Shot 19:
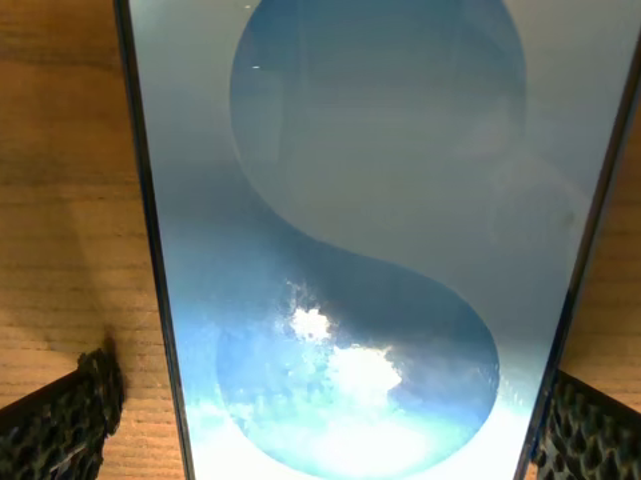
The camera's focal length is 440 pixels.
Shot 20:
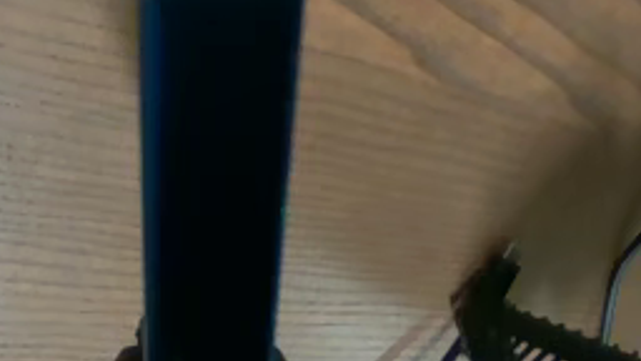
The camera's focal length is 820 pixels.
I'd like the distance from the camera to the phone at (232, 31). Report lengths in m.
Approx. 0.049 m

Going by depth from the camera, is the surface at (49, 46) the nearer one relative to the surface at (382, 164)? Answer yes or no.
Yes

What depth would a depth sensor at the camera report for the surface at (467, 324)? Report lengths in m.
Approx. 0.344 m

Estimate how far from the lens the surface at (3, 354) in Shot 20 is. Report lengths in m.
Approx. 0.229 m

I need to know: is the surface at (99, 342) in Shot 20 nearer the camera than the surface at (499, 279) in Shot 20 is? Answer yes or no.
Yes

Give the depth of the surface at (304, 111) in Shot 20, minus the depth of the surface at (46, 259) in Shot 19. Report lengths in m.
0.160 m

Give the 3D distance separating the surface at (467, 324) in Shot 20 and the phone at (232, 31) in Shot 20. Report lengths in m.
Approx. 0.308 m

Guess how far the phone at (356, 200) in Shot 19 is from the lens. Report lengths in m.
Approx. 0.073 m

